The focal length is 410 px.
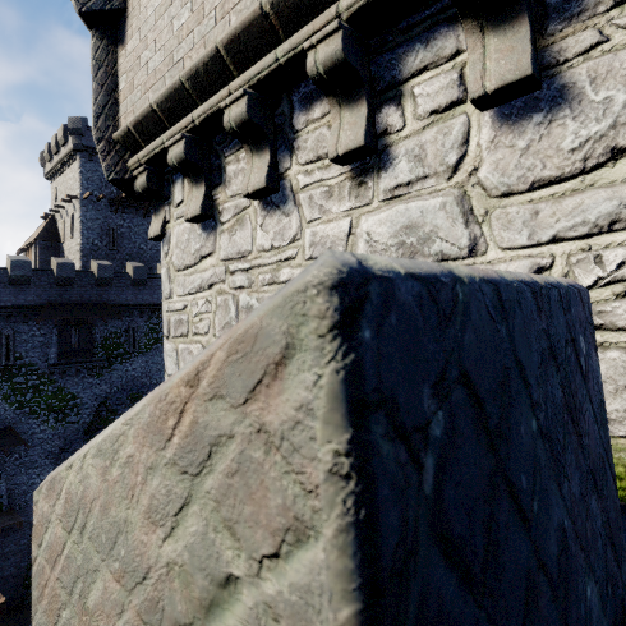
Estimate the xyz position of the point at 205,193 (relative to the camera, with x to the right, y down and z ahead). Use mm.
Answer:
(-1112, -1231, 4046)

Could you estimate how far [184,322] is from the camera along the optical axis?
14.9 ft

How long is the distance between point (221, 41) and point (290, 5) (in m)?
0.75

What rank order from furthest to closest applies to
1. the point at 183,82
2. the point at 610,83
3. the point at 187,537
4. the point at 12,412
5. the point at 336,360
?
the point at 12,412, the point at 183,82, the point at 610,83, the point at 187,537, the point at 336,360

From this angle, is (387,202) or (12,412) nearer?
(387,202)

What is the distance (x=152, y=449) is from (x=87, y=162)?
45.9 m

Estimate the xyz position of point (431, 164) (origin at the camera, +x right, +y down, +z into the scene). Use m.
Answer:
(0.74, -0.94, 2.54)

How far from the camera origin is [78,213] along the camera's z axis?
37628mm

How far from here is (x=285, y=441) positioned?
1.59 feet

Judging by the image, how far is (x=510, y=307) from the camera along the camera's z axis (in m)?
0.82

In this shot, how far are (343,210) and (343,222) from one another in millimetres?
96

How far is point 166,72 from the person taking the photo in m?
3.98

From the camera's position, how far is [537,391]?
2.93 ft

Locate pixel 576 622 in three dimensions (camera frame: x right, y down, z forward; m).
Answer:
(0.54, 0.63, 0.94)

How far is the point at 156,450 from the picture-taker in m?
0.69

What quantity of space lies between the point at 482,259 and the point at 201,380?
213cm

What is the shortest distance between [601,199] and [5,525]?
113ft

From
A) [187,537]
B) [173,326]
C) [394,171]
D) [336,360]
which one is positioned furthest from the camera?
[173,326]

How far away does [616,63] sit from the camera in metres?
1.91

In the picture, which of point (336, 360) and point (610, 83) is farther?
point (610, 83)

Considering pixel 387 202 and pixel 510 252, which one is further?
pixel 387 202

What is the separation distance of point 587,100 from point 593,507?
6.11ft

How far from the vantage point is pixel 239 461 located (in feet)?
1.78
